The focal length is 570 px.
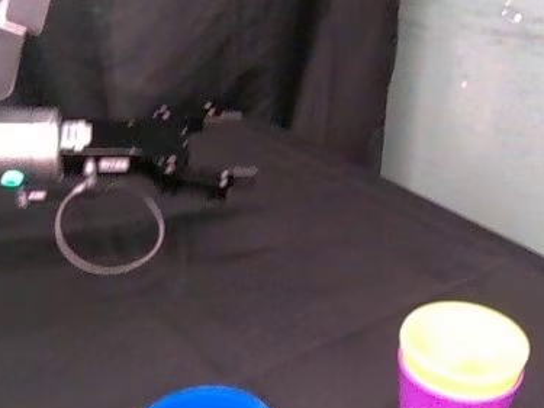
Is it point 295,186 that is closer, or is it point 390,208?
point 390,208

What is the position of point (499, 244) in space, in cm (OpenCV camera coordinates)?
(23.2, 4.1, 56.3)

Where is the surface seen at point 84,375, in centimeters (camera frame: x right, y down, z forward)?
(-13.0, 11.9, 39.7)

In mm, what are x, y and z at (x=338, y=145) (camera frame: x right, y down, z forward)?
(119, -101, 1024)

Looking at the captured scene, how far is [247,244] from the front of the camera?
571mm

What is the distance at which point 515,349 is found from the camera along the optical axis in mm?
267

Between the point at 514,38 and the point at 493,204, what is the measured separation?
25.5cm

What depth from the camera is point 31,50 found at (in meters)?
0.851

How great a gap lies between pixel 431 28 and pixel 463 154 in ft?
0.718

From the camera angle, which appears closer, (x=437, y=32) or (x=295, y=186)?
(x=295, y=186)

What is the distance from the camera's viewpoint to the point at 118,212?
2.093 ft

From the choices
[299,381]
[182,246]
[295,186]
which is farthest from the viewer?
[295,186]

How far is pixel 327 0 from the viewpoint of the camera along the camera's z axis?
37.41 inches

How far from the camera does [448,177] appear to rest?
3.261 ft

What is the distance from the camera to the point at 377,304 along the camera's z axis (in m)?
0.471

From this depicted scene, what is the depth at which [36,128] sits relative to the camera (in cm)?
44.5

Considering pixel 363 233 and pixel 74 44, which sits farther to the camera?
pixel 74 44

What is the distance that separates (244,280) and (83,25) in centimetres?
52.6

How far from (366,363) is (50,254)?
32.3 centimetres

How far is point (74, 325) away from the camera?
0.450 m

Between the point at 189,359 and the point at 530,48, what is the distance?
67.7cm

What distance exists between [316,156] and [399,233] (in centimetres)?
25.0

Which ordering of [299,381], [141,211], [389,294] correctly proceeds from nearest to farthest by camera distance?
1. [299,381]
2. [389,294]
3. [141,211]
